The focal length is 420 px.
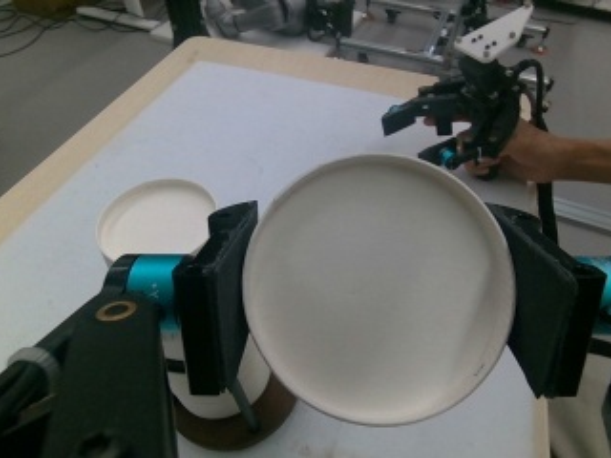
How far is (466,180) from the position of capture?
471 millimetres

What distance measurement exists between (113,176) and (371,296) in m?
0.464

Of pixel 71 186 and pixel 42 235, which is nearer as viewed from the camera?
pixel 42 235

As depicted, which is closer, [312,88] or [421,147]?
[421,147]

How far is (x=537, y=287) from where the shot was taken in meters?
0.078

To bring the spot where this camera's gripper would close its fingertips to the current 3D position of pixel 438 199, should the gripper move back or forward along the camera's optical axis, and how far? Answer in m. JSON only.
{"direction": "back", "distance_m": 0.024}

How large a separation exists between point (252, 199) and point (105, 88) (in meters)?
1.577

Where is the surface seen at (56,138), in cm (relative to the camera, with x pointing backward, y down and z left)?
(-152.6, -32.3, 88.4)

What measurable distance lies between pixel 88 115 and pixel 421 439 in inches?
66.81

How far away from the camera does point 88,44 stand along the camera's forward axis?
1.968 meters

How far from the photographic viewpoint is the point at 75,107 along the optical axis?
1.649 m

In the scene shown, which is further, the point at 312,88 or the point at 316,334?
the point at 312,88

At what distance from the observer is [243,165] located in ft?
1.624

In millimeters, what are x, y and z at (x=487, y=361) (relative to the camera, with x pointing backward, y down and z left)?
(-81, 27, -37)

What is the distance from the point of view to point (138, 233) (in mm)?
185

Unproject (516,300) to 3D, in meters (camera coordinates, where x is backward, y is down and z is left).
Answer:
(-0.085, 0.015, -0.045)

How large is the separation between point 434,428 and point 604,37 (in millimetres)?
2382

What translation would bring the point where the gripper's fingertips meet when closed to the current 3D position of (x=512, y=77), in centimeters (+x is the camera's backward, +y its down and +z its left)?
(-24.7, -14.4, -16.9)

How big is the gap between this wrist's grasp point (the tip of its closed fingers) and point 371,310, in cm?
2.7

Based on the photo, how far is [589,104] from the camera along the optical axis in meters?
1.546

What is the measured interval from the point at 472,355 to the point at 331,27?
1.973 m

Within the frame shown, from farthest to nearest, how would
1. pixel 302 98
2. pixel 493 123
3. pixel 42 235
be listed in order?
pixel 302 98 → pixel 42 235 → pixel 493 123

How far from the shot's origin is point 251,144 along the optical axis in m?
0.521

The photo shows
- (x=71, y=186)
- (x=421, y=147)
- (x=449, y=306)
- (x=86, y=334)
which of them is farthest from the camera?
(x=421, y=147)

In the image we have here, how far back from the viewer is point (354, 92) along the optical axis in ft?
1.947

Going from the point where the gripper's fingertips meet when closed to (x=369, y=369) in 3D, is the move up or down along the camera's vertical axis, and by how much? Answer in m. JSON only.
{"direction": "down", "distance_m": 0.022}

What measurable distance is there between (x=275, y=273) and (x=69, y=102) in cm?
189.8
